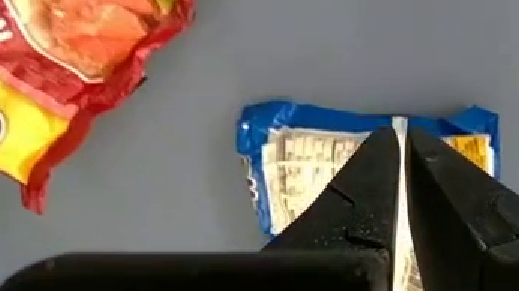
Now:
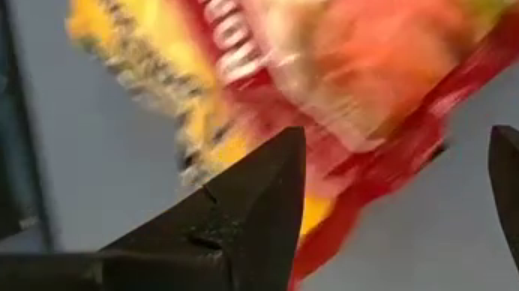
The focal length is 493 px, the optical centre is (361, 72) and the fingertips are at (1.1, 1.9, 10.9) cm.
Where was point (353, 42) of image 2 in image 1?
[80, 19]
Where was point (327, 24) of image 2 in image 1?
[61, 7]
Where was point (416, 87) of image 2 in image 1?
[126, 44]
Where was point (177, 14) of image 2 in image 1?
out of view
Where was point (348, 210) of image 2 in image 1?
[84, 122]
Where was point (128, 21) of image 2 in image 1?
out of view
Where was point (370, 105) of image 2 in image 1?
[96, 56]
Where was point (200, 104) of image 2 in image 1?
out of view
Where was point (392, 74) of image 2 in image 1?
[109, 37]
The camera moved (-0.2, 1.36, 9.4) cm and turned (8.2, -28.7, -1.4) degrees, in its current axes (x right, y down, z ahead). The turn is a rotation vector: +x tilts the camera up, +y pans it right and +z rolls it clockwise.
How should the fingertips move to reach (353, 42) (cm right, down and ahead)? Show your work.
Same point in image 1: (80, 19)
Lens distortion: small
With the camera's turn undone = (80, 19) rotated by (-8.2, 28.7, 1.4) degrees = (354, 90)
Shift in y = 90 - 42 = 48 px
Pixels from centre = 90 - 72 = 18 px
Depth = (focal length * move down - pixels from centre * move ahead) / shift = (493 * 1.36 - 18 * 9.4) / 48 = (670.48 - 169.2) / 48 = 501.28 / 48 = 10.4 cm
Right of the camera = (x - centre x) * depth / focal length = (353 - 361) * 10.4 / 493 = -0.2 cm
Down from the camera = (y - centre y) * depth / focal length = (42 - 72) * 10.4 / 493 = -0.6 cm
Offset = (right, down, depth) - fingertips = (-0.2, -0.6, 10.4) - (1.1, 1.9, 10.9) = (-1.3, -2.5, -0.5) cm
Would closing now pinch that exact spot? no
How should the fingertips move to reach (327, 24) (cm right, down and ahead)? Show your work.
Same point in image 1: (61, 7)
Lens distortion: small
With the camera's turn undone = (61, 7) rotated by (-8.2, 28.7, 1.4) degrees = (340, 80)
Shift in y = 80 - 24 = 56 px
Pixels from centre = 80 - 72 = 8 px
Depth = (focal length * move down - pixels from centre * move ahead) / shift = (493 * 1.36 - 8 * 9.4) / 56 = (670.48 - 75.2) / 56 = 595.28 / 56 = 10.6 cm
Right of the camera = (x - centre x) * depth / focal length = (327 - 361) * 10.6 / 493 = -0.7 cm
Down from the camera = (y - centre y) * depth / focal length = (24 - 72) * 10.6 / 493 = -1.0 cm
Offset = (right, down, depth) - fingertips = (-0.7, -1.0, 10.6) - (1.1, 1.9, 10.9) = (-1.8, -2.9, -0.3) cm
Would closing now pinch that exact spot? no
